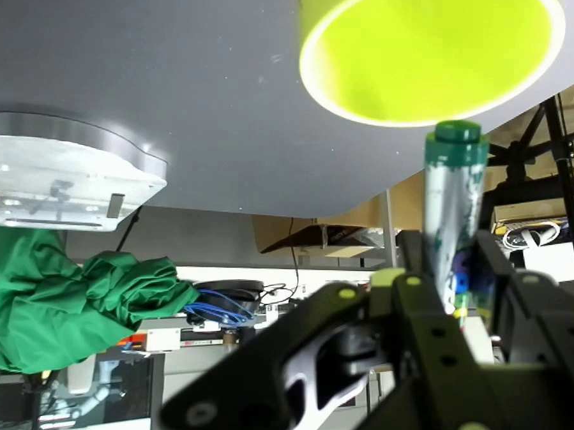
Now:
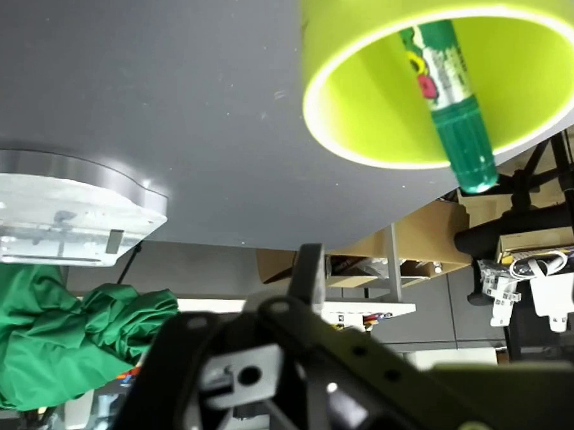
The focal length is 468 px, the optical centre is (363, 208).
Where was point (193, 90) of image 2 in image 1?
[193, 53]
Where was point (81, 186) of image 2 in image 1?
[83, 149]
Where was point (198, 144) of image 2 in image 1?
[197, 108]
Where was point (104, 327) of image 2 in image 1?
[105, 293]
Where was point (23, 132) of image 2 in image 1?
[27, 94]
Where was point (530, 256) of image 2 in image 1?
[523, 226]
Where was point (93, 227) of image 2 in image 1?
[95, 191]
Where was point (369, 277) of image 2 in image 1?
[365, 247]
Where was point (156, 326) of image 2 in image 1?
[156, 293]
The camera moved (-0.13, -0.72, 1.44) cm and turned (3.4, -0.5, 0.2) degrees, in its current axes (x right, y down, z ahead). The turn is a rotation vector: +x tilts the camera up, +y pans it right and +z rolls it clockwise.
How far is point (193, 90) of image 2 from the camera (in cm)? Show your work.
Same point in image 1: (193, 53)
Lens distortion: small
Without the rotation = (193, 53) rotated by (-3.4, 0.5, -0.2) degrees = (200, 84)
Parallax in x = 200 - 193 = 7 px, too small to triangulate
Depth by eye ≈ 28.5 cm
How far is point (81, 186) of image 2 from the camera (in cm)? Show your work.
Same point in image 1: (83, 149)
Lens distortion: small
Without the rotation = (83, 149) rotated by (-3.4, 0.5, -0.2) degrees = (90, 178)
Parallax in x = 90 - 81 = 9 px, too small to triangulate
Depth by eye ≈ 36.9 cm
